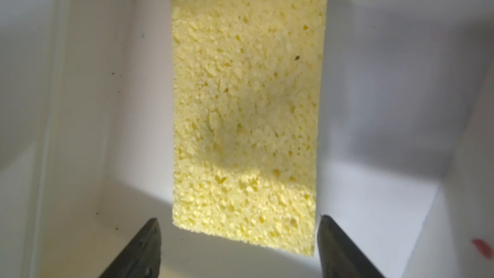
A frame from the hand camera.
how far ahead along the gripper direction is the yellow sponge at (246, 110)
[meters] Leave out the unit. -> 0.034
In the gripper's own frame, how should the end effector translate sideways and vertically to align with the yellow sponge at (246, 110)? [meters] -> 0.005 to the right, 0.038 up
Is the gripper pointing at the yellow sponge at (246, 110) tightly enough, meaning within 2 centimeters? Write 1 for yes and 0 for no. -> 0
